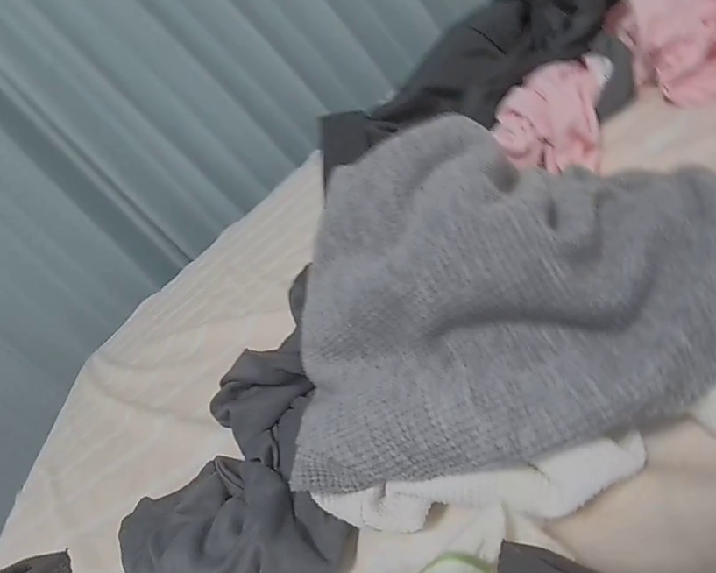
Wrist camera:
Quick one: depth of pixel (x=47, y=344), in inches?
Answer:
48.8 in
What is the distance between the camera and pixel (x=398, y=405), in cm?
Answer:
16.1 cm
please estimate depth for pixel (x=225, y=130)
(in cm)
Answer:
116.6 cm
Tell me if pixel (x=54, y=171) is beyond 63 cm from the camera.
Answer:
Yes
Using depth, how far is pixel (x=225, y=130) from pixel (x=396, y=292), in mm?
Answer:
1133 mm
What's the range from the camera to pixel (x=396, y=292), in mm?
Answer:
181 mm
